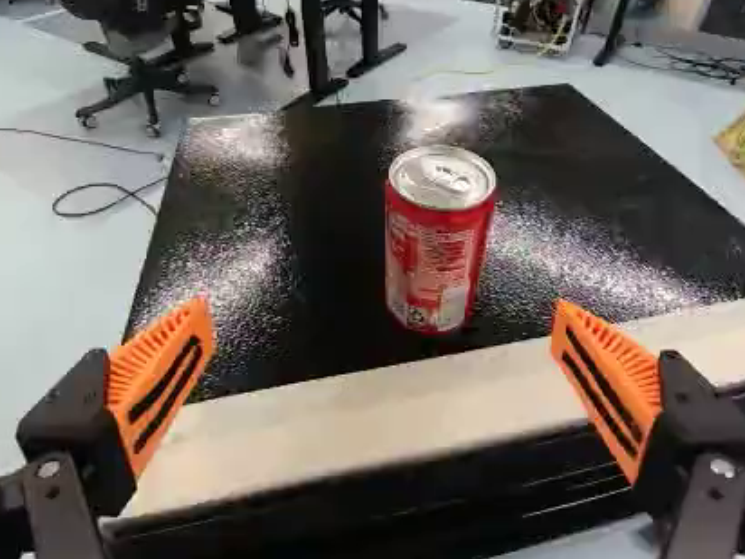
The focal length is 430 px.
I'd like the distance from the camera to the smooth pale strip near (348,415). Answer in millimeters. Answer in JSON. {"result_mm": 233}
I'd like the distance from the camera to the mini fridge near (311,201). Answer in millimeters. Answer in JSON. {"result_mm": 377}
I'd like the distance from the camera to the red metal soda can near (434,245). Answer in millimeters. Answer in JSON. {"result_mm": 219}
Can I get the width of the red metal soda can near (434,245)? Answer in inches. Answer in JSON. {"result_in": 2.1}
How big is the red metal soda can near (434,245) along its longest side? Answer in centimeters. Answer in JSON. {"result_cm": 11.1}
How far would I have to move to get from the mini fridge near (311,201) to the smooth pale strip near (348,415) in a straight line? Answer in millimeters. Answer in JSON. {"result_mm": 193}
